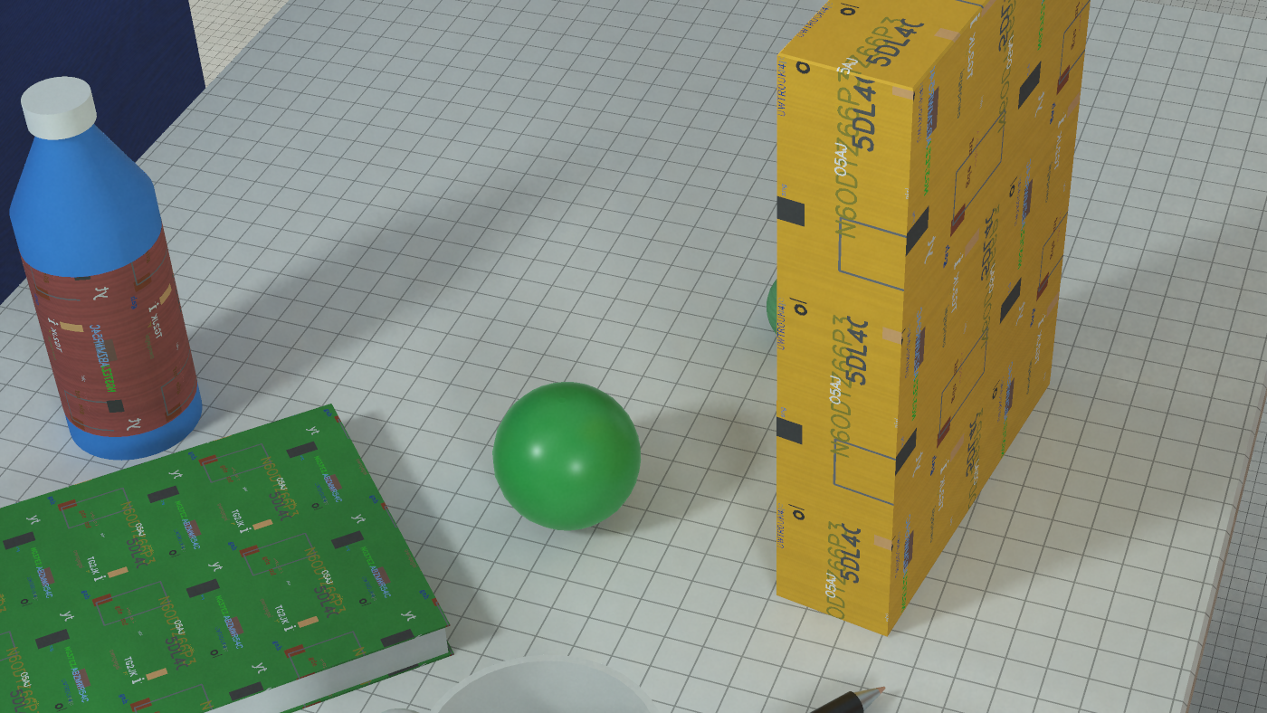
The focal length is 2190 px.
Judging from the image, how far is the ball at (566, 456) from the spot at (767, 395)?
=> Straight line: 147mm.
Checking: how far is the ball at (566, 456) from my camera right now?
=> 953mm, roughly.
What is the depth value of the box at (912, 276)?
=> That's 821mm.
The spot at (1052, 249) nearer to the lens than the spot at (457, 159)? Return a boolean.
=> True
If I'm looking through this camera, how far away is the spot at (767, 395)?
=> 1062mm, roughly.
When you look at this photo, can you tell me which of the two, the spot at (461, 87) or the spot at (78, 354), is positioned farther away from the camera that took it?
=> The spot at (461, 87), by depth.
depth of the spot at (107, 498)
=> I'd say 998mm.
